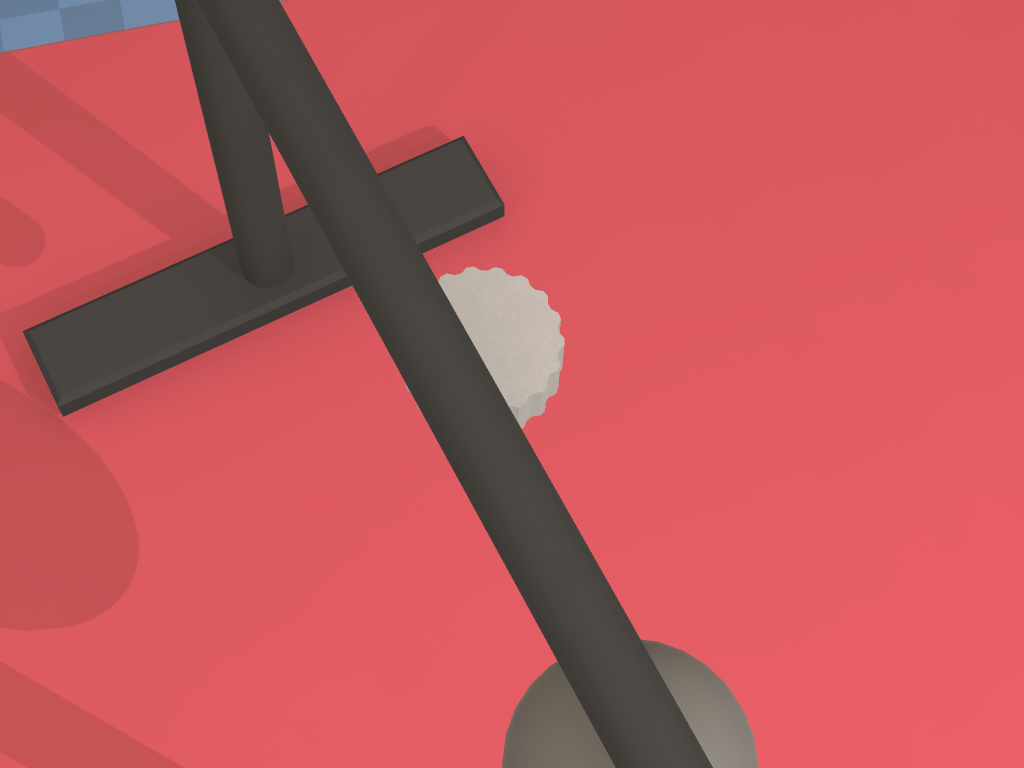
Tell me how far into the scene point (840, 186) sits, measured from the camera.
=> 67.3 centimetres
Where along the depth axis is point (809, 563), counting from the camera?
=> 61.9 centimetres
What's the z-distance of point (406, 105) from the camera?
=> 68.3 centimetres
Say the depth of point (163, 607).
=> 61.0 centimetres
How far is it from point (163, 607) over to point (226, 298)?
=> 10.2 centimetres
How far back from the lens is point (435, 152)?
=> 66.2 centimetres
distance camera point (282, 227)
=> 61.5 centimetres
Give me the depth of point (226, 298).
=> 63.9 centimetres
